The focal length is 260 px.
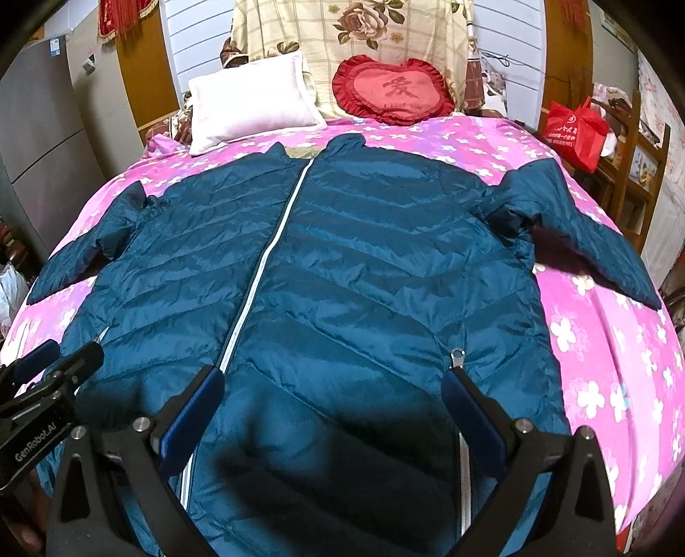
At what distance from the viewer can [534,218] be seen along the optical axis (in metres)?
0.20

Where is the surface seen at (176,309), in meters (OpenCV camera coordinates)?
(-0.146, 0.016, 0.217)

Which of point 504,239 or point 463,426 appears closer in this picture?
point 463,426

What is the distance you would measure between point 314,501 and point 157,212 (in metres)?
0.43

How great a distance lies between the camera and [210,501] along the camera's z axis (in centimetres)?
11.1

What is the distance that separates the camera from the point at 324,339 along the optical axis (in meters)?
0.18

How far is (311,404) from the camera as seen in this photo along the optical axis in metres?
0.15

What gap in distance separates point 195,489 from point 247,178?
42.3 centimetres

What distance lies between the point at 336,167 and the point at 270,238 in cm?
18.4

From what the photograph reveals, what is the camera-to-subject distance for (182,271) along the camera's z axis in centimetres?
25.5

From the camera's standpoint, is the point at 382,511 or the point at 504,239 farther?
the point at 504,239

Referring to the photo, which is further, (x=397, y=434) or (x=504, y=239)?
(x=504, y=239)

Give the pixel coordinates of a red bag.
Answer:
(576, 129)

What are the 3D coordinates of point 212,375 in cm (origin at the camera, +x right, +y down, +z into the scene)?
(-5.0, 3.4, 9.8)

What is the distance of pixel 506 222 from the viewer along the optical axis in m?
0.21

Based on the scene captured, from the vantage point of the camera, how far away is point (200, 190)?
1.273 feet

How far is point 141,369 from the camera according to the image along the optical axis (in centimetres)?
17.4

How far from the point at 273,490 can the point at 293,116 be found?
2.796 feet
